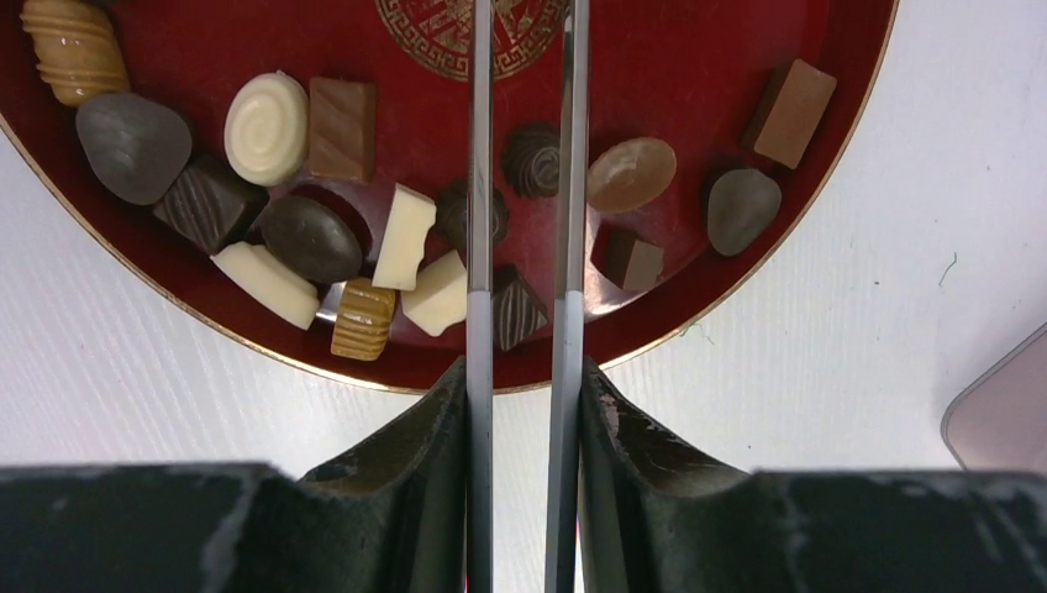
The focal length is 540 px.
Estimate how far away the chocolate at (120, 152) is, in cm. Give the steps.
Physical size ≈ 3.1 cm
Edges: (101, 180), (156, 103)
Apparent size = √((156 − 101)² + (180 − 103)²) = 95 px
Depth = focal length × physical size / apparent size = 540 × 3.1 / 95 = 17.6 cm
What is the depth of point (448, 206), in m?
0.196
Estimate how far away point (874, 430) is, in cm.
28.2
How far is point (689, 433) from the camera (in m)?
0.263
